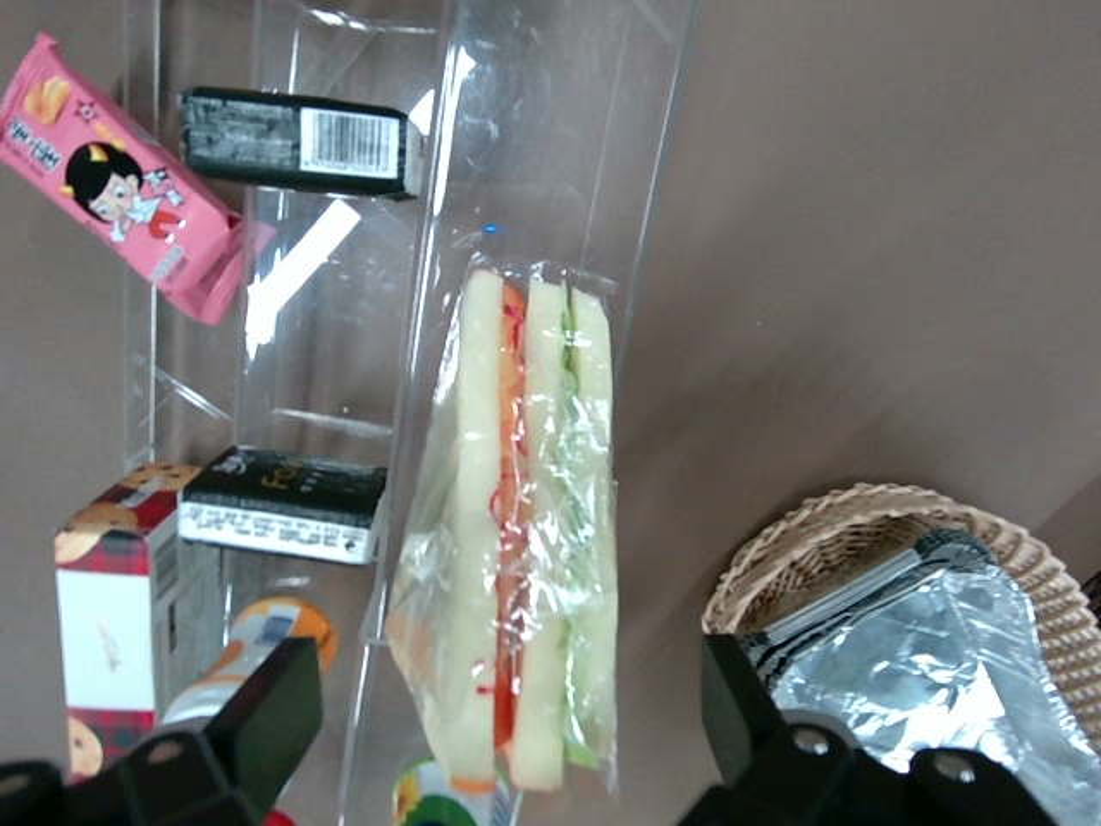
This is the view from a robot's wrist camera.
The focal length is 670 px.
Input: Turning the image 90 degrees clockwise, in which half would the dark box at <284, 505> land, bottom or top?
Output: top
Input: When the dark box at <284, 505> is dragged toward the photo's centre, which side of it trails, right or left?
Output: left
